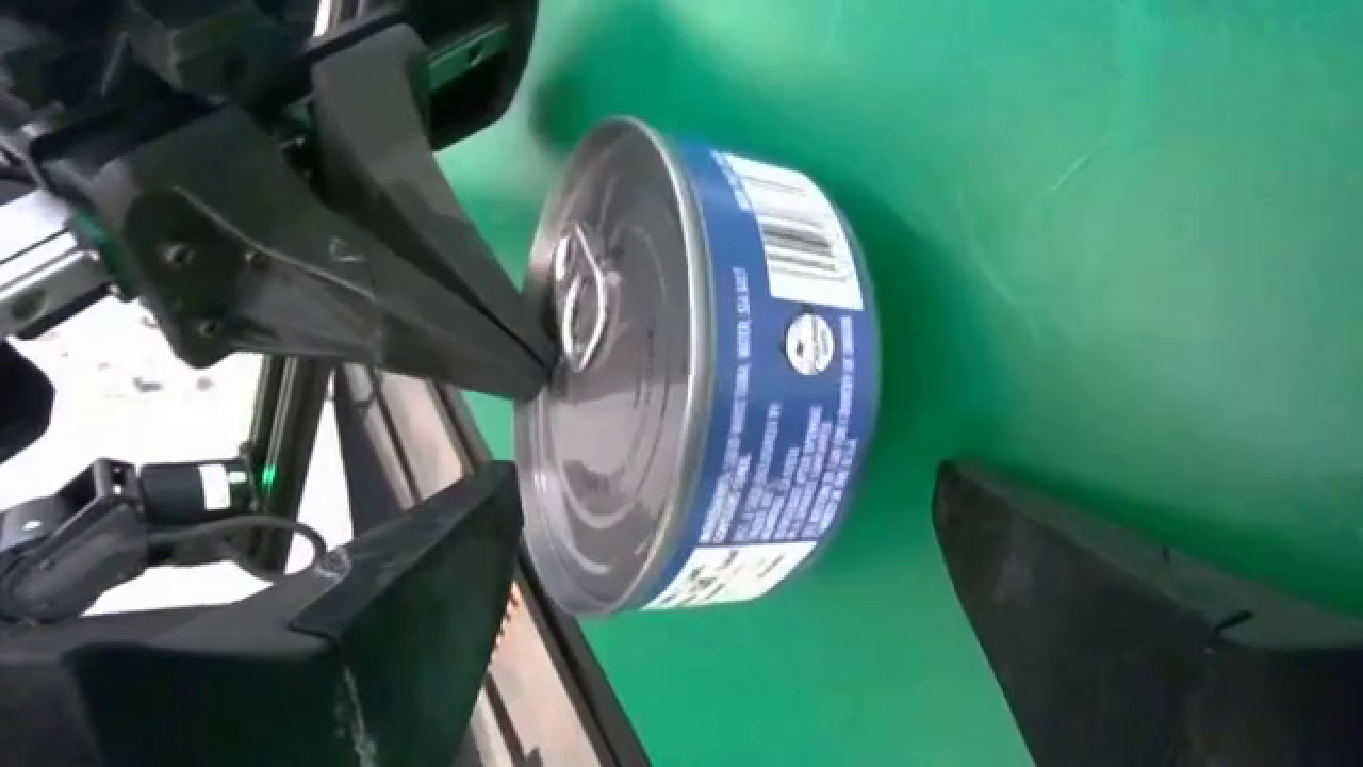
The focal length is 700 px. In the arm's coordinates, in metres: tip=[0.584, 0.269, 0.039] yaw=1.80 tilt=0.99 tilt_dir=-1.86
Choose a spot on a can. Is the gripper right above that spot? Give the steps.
Can: pixel (703, 363)
Where the gripper would land: (743, 494)
Gap right in the image ≈ 0.006 m (measured in the arm's xy plane; from this camera angle, the point appears left of the landing spot)
Gap up in the image ≈ 0.019 m
Image right, in the arm's axes = (cos(yaw), sin(yaw)) = (cos(1.80), sin(1.80)) = (-0.227, 0.974)
Image up, in the arm's axes = (-sin(yaw), cos(yaw)) = (-0.974, -0.227)
Move = gap right × image right + gap up × image up = 0.006 × (-0.227, 0.974) + 0.019 × (-0.974, -0.227) = (-0.020, 0.002) m
Goal = tip + move = (0.584, 0.269) + (-0.020, 0.002) = (0.564, 0.271) m
Distance to move = √((-0.020)² + 0.002²) = 0.02010 m
Lined up (within 0.02 m)? 0.02010 ≥ 0.02, so no
